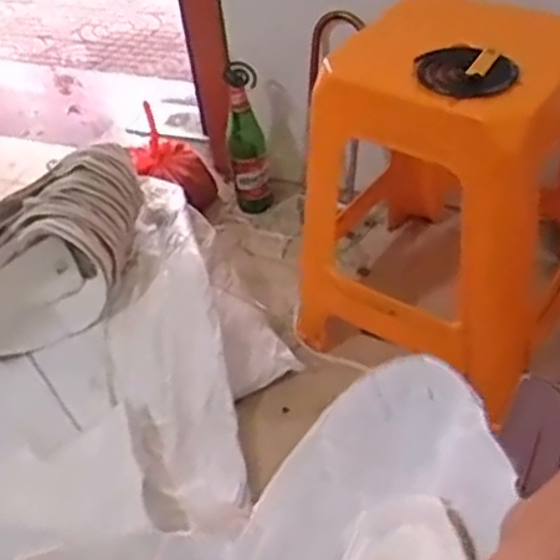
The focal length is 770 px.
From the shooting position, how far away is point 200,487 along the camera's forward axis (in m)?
1.080

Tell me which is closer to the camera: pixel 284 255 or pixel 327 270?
pixel 327 270

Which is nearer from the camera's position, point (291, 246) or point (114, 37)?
point (291, 246)

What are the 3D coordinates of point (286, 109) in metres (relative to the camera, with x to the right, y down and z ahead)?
(0.013, -0.338, 1.512)

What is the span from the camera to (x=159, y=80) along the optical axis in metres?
2.110

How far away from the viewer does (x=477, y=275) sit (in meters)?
1.005

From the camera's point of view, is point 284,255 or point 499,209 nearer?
point 499,209

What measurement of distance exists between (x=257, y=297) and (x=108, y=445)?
38.9 centimetres

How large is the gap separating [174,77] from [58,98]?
1.093ft

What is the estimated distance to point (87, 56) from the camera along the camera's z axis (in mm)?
2301

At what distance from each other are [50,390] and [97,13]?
1.859 m

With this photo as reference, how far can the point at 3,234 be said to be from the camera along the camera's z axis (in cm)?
115.6

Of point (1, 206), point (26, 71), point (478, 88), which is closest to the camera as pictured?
point (478, 88)

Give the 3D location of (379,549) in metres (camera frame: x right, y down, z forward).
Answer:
(0.052, 0.139, 0.412)

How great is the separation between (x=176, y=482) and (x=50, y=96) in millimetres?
1453

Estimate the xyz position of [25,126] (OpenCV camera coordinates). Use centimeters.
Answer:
(-65.2, -39.8, 199.3)

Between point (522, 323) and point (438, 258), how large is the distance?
326mm

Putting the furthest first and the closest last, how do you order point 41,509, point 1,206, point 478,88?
point 1,206 > point 41,509 > point 478,88

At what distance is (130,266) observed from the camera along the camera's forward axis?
4.309 ft

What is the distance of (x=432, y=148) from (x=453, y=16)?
30.5 centimetres

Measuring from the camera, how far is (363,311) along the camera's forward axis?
1136 millimetres

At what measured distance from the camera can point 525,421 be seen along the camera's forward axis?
1.048m

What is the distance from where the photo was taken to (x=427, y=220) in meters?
1.510
